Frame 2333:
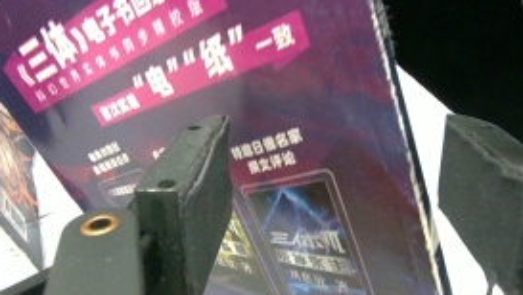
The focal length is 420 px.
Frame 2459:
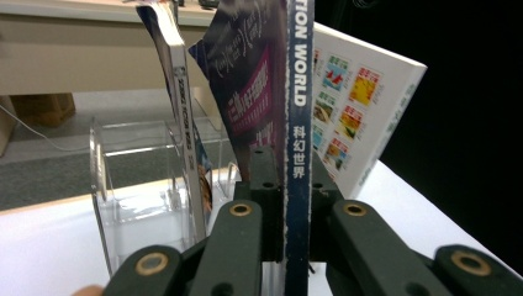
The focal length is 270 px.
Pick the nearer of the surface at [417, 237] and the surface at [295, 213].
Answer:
The surface at [295, 213]
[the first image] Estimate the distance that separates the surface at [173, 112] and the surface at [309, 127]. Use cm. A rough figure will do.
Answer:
~5 centimeters
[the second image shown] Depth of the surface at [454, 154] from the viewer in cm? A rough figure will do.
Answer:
~97 centimeters
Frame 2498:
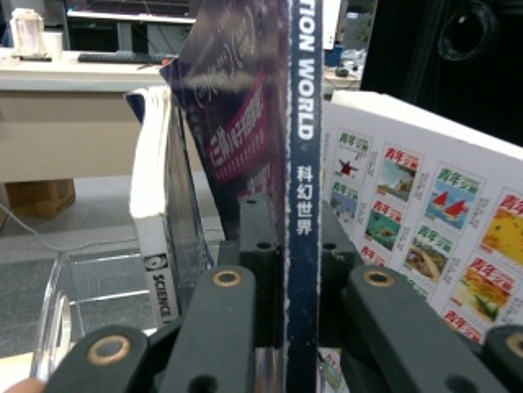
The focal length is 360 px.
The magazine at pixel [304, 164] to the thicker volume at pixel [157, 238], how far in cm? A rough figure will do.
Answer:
~4 centimeters
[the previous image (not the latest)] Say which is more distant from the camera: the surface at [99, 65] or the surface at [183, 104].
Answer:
The surface at [99, 65]
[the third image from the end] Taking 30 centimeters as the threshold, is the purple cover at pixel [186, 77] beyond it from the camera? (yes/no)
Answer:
No
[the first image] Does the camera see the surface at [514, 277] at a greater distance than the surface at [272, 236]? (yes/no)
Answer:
No
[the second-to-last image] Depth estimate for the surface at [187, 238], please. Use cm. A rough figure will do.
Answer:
~34 centimeters
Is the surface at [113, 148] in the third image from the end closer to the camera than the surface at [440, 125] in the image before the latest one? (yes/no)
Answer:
Yes
